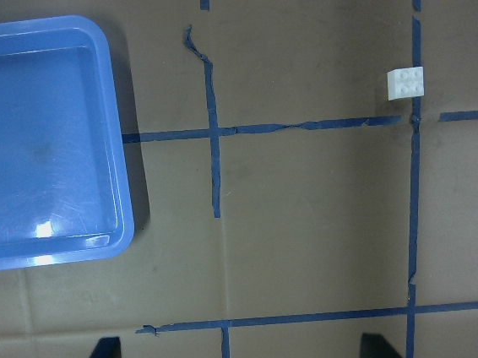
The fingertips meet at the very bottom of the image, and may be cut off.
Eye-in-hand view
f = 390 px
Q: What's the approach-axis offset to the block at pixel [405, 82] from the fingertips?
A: Around 29.0 centimetres.
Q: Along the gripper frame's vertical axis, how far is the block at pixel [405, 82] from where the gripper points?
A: Up by 15.9 centimetres.
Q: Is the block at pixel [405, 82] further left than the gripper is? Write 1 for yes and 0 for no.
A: 0
